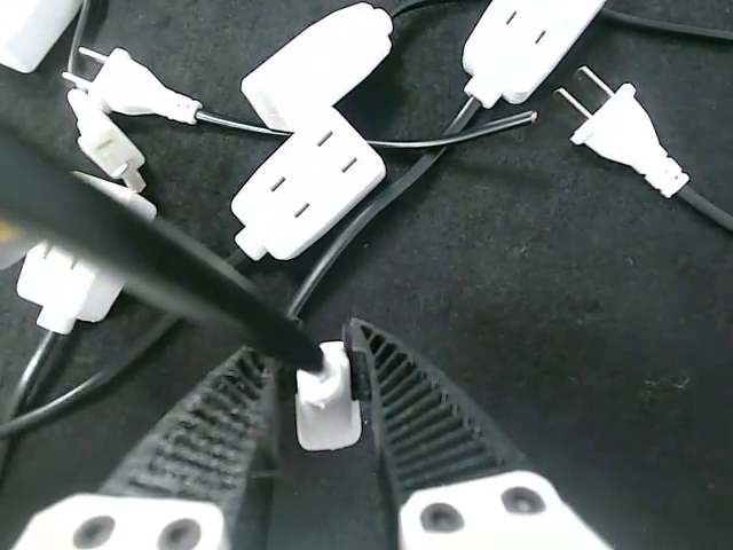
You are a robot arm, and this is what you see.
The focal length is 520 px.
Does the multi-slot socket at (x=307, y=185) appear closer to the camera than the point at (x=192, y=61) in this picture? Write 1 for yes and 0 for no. 1
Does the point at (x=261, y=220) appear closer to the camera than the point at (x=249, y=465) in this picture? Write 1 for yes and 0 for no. 0
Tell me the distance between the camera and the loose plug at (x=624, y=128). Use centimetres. 17.4 cm.
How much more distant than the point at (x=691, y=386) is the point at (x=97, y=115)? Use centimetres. 3.2 cm.
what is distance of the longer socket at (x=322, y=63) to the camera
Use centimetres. 17.6 cm.
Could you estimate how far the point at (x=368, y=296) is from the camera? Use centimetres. 18.3 cm.
